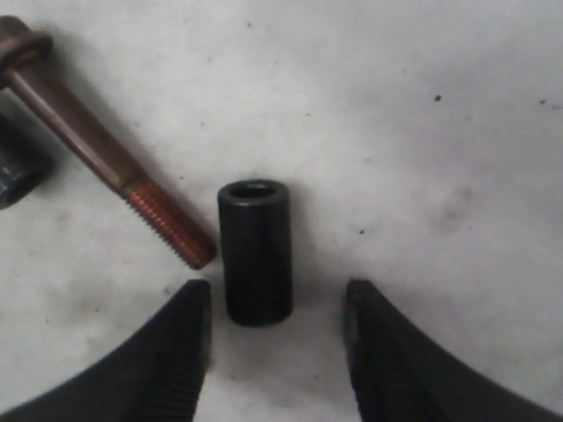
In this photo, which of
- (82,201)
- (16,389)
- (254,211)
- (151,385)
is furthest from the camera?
(16,389)

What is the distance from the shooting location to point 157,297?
5.11 inches

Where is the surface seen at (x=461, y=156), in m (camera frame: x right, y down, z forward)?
(0.045, -0.009, 0.109)

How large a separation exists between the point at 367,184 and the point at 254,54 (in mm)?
44

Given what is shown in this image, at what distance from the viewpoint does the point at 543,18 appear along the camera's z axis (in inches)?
3.87

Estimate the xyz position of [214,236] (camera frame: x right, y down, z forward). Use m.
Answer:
(-0.019, 0.013, 0.122)

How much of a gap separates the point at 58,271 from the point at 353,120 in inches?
3.81

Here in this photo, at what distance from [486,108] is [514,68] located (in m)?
0.01

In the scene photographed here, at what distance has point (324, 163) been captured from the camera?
113 millimetres

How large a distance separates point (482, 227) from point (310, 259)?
46 millimetres

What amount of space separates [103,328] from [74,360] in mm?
17

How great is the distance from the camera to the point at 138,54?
4.30 inches

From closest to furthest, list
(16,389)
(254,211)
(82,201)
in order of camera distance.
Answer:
(254,211) < (82,201) < (16,389)

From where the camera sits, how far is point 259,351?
132 millimetres

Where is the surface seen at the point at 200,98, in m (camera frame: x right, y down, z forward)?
(-0.021, -0.024, 0.111)

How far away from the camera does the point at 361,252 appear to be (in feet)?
0.39

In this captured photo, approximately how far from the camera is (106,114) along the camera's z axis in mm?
115

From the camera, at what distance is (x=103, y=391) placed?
6.6 centimetres

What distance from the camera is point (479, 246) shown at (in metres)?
0.12

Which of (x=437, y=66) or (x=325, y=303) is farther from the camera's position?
(x=325, y=303)

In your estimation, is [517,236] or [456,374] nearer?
[456,374]

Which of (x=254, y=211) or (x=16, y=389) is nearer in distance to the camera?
(x=254, y=211)

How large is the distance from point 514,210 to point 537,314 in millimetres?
31
